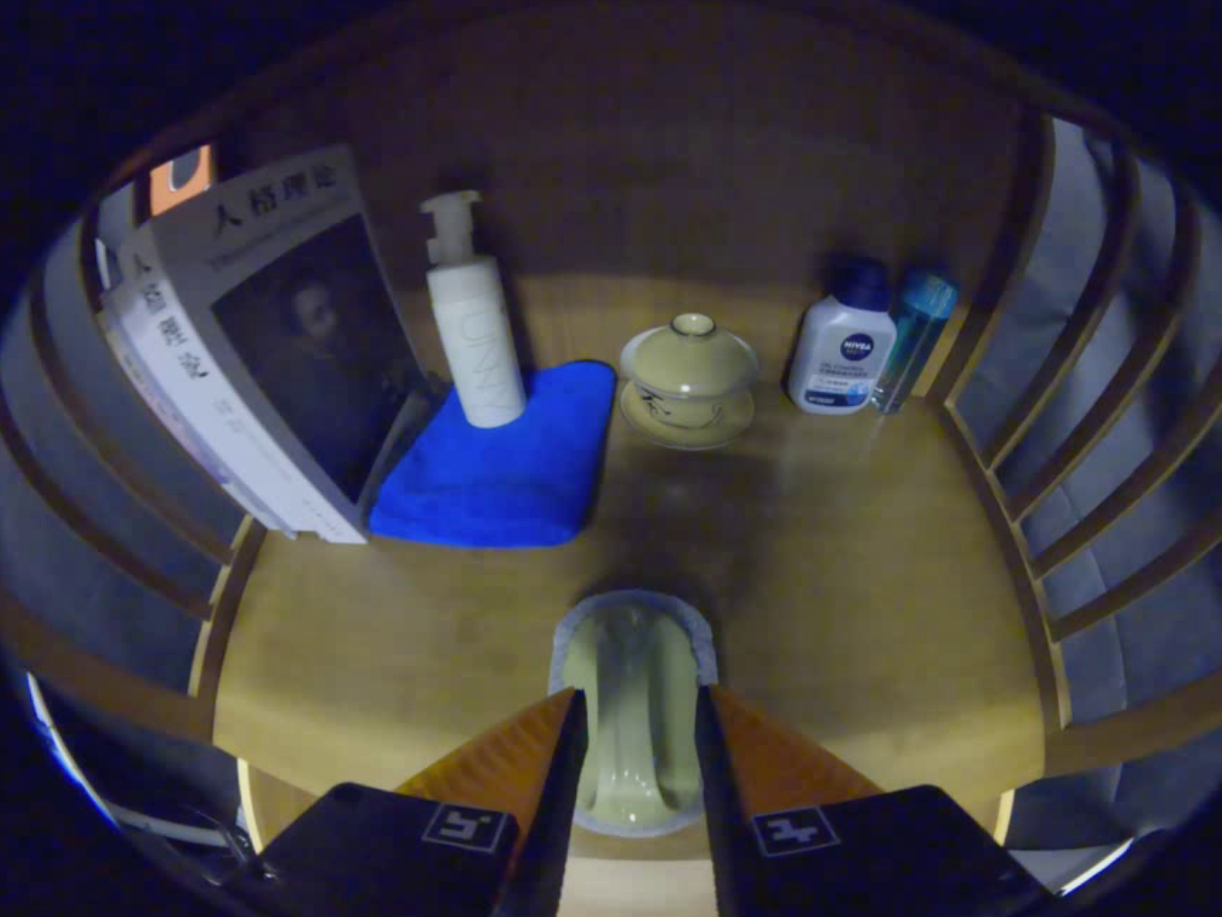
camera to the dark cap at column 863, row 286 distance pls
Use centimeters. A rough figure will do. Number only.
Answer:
21
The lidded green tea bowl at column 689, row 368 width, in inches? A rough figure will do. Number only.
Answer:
3
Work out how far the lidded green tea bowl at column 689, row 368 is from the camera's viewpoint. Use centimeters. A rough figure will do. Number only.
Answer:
24
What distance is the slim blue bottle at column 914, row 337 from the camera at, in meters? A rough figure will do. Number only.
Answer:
0.25
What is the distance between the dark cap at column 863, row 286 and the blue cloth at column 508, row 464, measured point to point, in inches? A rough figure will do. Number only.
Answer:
9
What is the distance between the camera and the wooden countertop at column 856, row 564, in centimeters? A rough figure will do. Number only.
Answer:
24
